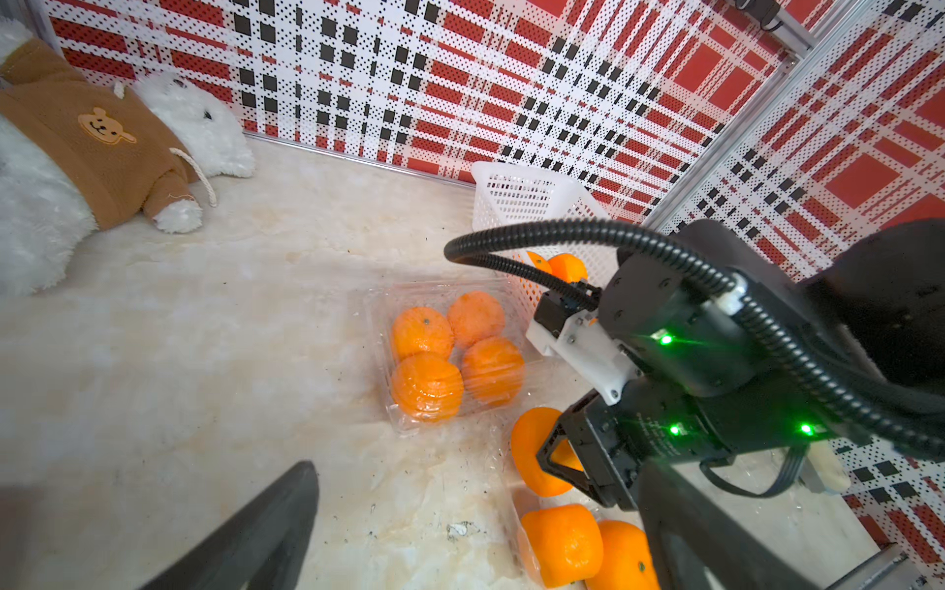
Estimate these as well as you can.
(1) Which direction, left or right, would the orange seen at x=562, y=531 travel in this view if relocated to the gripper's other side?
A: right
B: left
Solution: B
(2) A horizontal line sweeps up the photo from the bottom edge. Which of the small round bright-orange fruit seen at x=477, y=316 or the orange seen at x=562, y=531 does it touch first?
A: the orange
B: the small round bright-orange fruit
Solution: A
